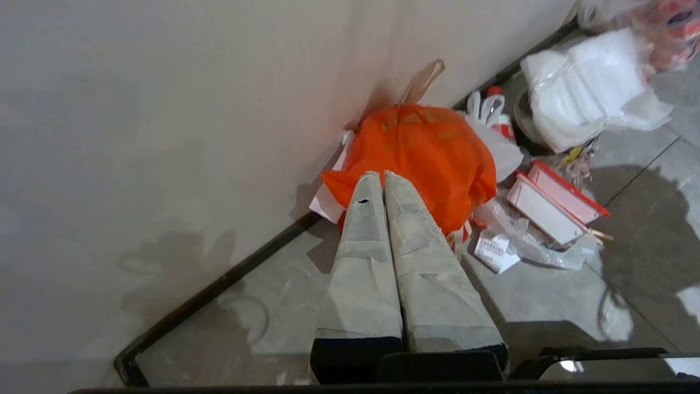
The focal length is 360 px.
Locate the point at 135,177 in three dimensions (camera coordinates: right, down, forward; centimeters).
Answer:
(-21.6, -2.6, 35.3)

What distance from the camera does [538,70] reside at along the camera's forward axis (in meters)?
0.740

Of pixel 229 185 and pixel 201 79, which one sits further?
pixel 229 185

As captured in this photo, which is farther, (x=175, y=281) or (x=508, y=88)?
(x=508, y=88)

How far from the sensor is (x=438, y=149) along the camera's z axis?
1.561ft

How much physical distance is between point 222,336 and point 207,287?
100mm

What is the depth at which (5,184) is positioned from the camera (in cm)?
27.3

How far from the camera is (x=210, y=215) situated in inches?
19.50

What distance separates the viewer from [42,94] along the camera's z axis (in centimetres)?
24.1

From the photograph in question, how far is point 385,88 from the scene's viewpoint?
1.782ft

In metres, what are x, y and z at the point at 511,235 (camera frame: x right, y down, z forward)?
(0.313, 0.061, 0.688)

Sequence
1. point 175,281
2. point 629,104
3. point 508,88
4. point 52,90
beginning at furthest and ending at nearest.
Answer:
point 508,88 → point 629,104 → point 175,281 → point 52,90

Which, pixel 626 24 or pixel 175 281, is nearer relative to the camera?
pixel 175 281

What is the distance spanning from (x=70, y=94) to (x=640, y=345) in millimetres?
919

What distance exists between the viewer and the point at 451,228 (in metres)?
0.479

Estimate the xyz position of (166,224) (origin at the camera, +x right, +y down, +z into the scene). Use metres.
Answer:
(-0.233, 0.026, 0.444)

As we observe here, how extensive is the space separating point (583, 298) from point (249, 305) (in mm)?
663

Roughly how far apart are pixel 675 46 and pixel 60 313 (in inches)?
50.88

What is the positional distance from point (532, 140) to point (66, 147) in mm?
787

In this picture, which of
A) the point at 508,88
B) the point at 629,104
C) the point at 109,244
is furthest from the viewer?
the point at 508,88

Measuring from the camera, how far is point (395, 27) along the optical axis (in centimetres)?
44.1

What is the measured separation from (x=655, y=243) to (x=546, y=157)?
0.925 ft

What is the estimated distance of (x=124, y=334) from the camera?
1.981ft
